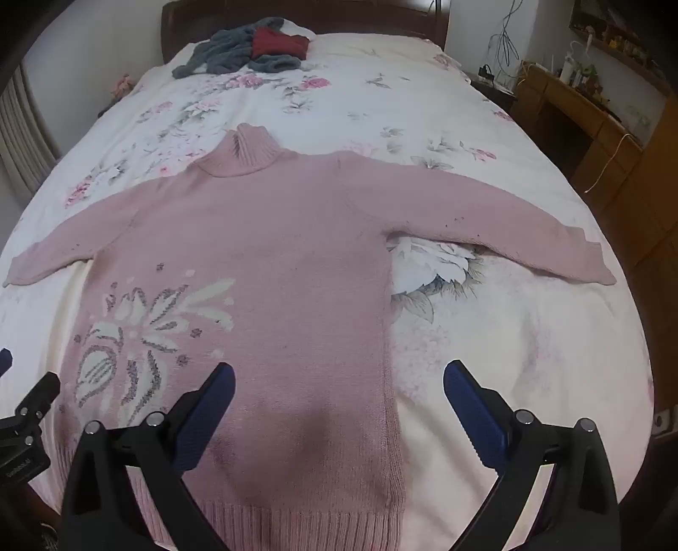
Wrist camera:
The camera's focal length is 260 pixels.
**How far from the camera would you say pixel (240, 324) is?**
24.2 cm.

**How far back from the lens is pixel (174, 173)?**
38.7 cm.

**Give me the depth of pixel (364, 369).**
21.7 cm.

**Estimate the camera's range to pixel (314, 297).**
25.8 cm.

